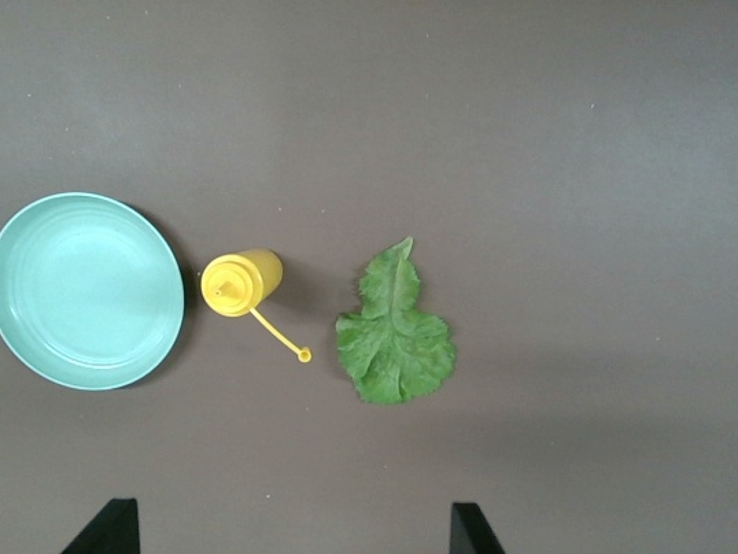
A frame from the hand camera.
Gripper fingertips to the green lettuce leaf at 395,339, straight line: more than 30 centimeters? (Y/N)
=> Y
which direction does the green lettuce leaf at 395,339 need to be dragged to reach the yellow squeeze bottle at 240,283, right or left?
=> left
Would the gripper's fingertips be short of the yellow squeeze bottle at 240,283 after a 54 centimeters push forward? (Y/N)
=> N
